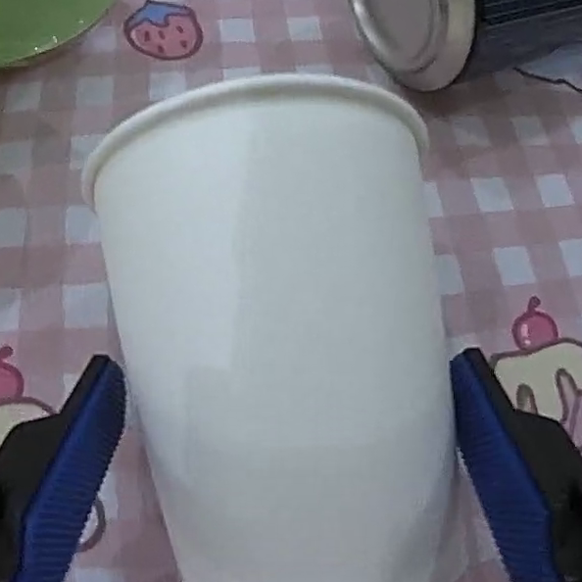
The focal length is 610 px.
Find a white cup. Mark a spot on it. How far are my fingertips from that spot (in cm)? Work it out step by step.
Where the fingertips would meet: at (281, 366), depth ≈ 13.1 cm
White cup: at (268, 254), depth ≈ 9.2 cm
Ahead = object depth - fingertip depth = 9.2 - 13.1 = -3.9 cm
Right of the fingertips ≈ -0.2 cm
Down from the fingertips ≈ -2.8 cm
Total distance = √(ahead² + right² + down²) = √((-3.9)² + (-0.2)² + (-2.8)²) = 4.8 cm
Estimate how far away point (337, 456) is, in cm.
8.7
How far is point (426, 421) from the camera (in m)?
0.095
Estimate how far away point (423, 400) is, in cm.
9.6
